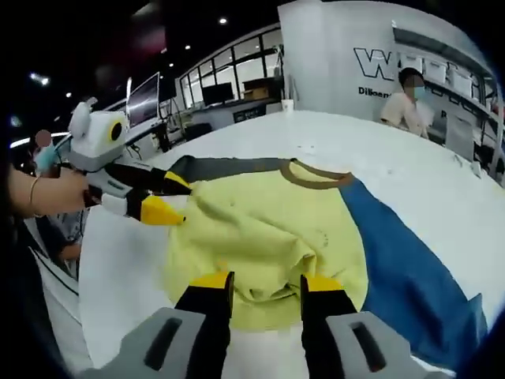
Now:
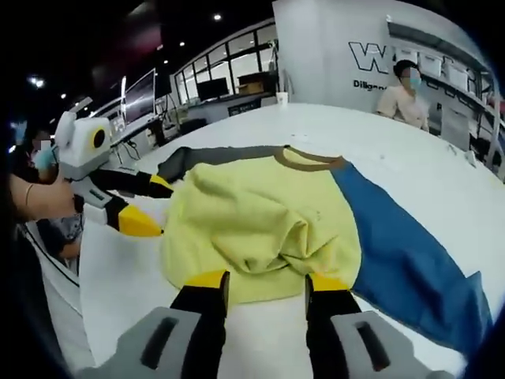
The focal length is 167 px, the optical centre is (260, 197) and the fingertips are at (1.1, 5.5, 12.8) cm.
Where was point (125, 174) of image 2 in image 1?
[139, 170]
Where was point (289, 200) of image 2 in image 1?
[295, 221]
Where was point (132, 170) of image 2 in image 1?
[146, 166]
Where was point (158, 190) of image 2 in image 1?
[173, 187]
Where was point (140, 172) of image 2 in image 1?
[154, 168]
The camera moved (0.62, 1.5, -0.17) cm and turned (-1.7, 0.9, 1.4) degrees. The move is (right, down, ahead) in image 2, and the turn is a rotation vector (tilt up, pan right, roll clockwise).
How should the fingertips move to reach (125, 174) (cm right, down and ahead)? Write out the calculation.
In image 1: (139, 170)
Lens distortion: too large to triangulate
Depth ≈ 15.5 cm
Right of the camera ≈ -16.8 cm
Down from the camera ≈ -2.8 cm
From the fingertips = (right, down, depth) - fingertips = (-16.8, -2.8, 15.5) - (1.1, 5.5, 12.8) = (-17.9, -8.3, 2.7) cm
Would closing now pinch that exact spot? no
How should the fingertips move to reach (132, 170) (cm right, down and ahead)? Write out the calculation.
In image 1: (146, 166)
Lens distortion: too large to triangulate
Depth ≈ 16.6 cm
Right of the camera ≈ -16.6 cm
Down from the camera ≈ -3.4 cm
From the fingertips = (right, down, depth) - fingertips = (-16.6, -3.4, 16.6) - (1.1, 5.5, 12.8) = (-17.7, -8.9, 3.8) cm
Would closing now pinch that exact spot? no
